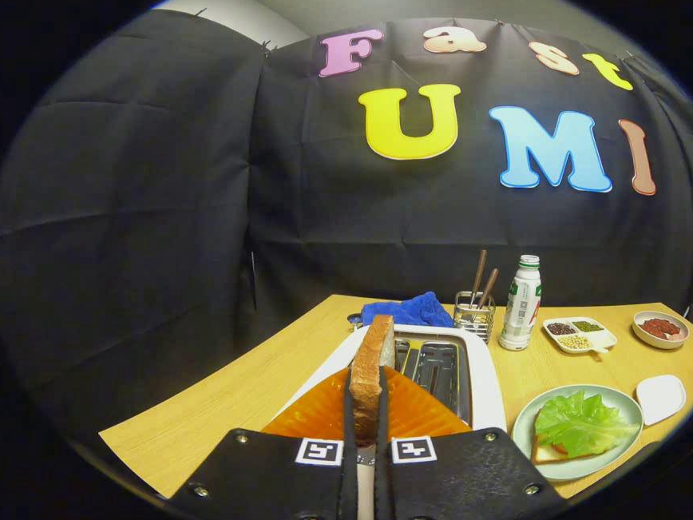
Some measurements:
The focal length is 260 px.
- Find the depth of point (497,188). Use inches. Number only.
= 23.5
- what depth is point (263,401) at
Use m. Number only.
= 0.304
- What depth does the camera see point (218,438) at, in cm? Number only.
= 21.2
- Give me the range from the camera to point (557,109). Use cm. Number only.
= 45.1
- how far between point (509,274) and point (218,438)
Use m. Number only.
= 0.756
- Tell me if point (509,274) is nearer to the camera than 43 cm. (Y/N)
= N
